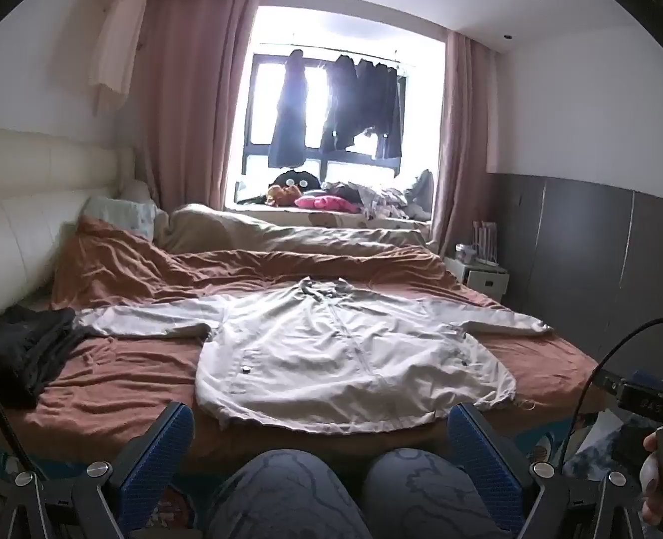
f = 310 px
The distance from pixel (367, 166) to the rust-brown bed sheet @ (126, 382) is 113.1 in.
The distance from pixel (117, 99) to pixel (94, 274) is 46.1 in.
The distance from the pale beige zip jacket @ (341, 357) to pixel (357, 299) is 16.4 in.
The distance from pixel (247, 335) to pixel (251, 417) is 12.4 in.
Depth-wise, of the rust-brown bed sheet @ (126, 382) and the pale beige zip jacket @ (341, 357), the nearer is the rust-brown bed sheet.
